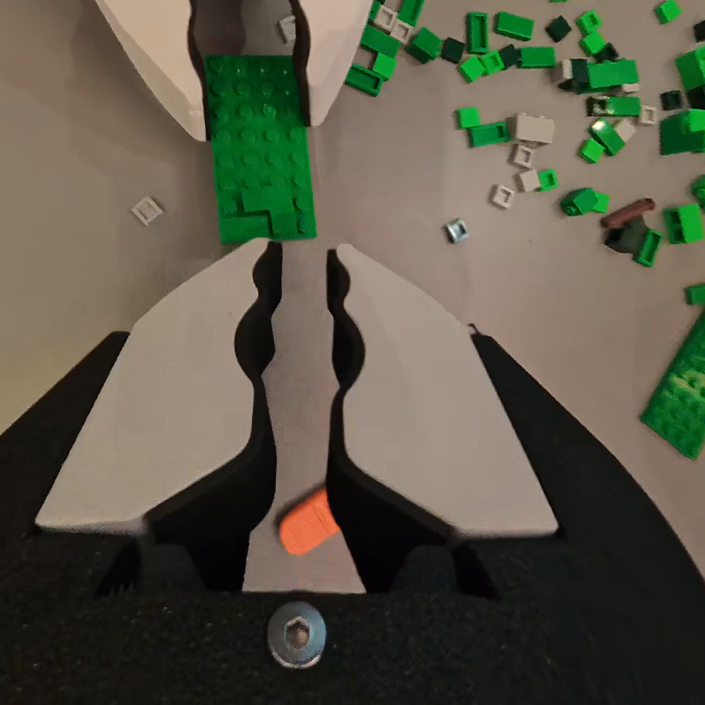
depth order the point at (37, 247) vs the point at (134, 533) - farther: The point at (37, 247).
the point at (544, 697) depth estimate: 0.052 metres.
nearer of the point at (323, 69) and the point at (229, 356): The point at (229, 356).
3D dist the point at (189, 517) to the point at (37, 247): 0.141 metres.
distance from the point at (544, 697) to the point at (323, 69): 0.146 metres.
